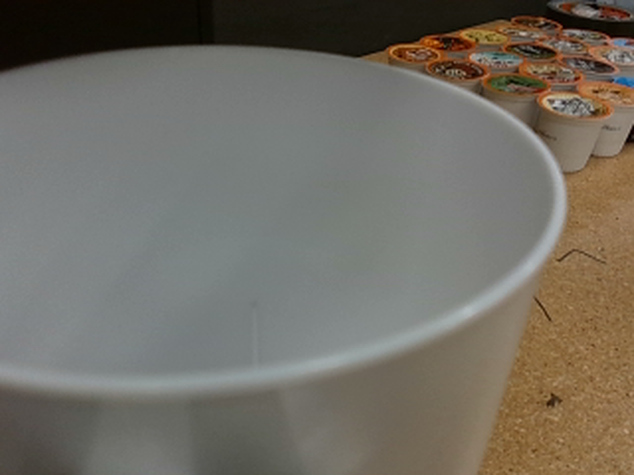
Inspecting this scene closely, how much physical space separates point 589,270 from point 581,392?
0.321 ft

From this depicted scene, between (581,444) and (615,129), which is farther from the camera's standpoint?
(615,129)

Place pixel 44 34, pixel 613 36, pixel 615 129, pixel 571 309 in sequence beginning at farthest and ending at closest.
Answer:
pixel 613 36, pixel 615 129, pixel 571 309, pixel 44 34

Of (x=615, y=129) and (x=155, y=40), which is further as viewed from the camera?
(x=615, y=129)

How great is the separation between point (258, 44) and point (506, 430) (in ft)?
1.35

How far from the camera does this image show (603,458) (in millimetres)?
231

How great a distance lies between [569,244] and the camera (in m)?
0.36

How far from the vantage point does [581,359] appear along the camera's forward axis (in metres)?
0.28

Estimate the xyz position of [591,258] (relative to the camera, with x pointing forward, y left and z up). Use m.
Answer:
(0.346, -0.150, -0.012)

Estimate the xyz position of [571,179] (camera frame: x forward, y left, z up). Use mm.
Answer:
(428, -171, 41)

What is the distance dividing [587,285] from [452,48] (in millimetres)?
286

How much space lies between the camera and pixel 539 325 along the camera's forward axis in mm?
294

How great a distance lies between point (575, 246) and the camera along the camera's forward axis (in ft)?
1.17

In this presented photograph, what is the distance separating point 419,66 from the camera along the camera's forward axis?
1.614 feet

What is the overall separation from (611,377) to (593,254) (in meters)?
0.10

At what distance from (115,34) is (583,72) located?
0.44 metres

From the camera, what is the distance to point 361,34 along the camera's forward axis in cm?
63.5

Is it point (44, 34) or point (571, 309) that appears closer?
point (44, 34)

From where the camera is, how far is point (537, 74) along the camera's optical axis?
0.49 m

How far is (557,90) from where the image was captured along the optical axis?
1.498 ft

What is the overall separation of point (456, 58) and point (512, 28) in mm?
132

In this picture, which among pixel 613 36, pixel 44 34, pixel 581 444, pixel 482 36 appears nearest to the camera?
pixel 44 34

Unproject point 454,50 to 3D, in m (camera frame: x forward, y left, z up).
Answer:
(0.528, -0.111, 0.162)
